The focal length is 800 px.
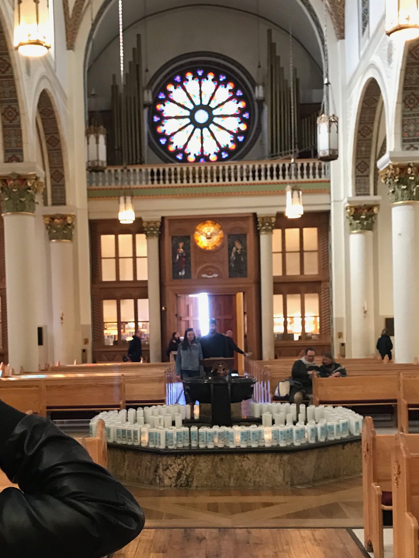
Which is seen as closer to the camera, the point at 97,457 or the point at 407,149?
the point at 97,457

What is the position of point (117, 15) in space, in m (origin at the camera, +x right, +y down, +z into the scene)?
(-2.70, -7.63, 23.98)

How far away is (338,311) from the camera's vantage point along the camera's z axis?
21878 mm

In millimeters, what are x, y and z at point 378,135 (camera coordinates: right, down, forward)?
(4061, -3417, 20047)

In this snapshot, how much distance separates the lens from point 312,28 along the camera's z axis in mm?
22882

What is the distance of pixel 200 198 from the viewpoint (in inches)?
906

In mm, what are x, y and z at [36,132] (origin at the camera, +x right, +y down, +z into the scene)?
(-3715, -3124, 17332)

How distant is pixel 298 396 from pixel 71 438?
9635mm

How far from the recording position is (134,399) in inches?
431

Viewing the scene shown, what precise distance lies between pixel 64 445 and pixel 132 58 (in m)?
25.0

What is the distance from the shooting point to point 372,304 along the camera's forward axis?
2194cm

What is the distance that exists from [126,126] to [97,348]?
22.0 ft

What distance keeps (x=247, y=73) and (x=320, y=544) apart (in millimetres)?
21401

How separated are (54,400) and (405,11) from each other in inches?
249

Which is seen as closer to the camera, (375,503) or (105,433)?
(375,503)

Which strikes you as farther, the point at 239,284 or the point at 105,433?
the point at 239,284

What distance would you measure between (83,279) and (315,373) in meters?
11.7

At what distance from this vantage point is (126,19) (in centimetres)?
2484

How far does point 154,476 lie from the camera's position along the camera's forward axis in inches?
304

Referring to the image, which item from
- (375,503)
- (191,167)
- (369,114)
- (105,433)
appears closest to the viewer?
(375,503)

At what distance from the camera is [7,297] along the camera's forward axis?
15245mm

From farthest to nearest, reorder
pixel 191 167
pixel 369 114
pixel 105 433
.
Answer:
1. pixel 191 167
2. pixel 369 114
3. pixel 105 433

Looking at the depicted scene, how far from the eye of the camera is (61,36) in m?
19.7
